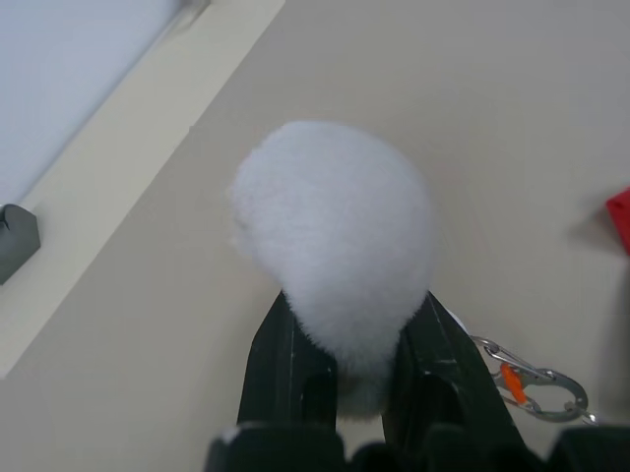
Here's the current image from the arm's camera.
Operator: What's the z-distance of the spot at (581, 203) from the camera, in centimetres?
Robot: 13.8 centimetres
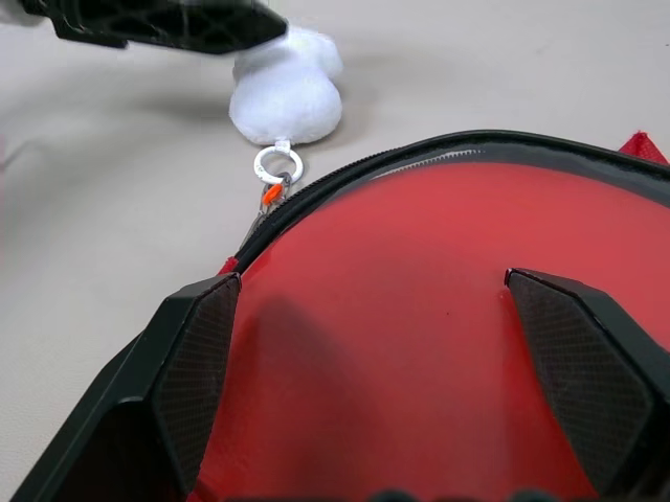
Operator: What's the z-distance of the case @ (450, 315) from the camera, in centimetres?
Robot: 10.2 centimetres
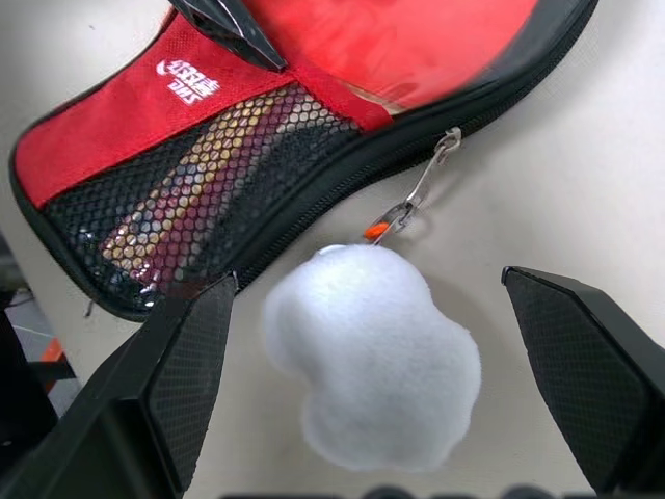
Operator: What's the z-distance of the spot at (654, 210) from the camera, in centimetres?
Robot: 14.0 centimetres
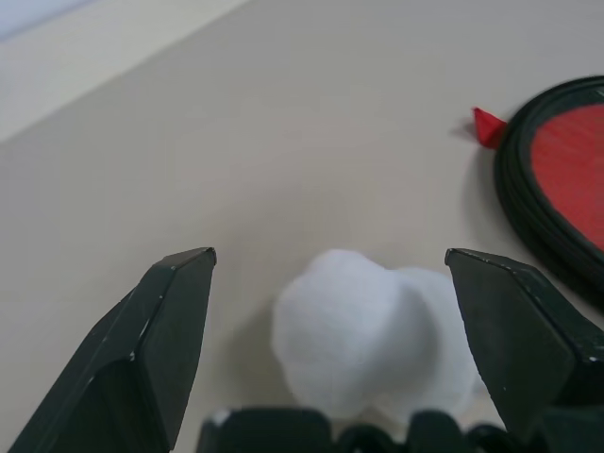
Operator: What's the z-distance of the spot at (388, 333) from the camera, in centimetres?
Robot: 10.3 centimetres
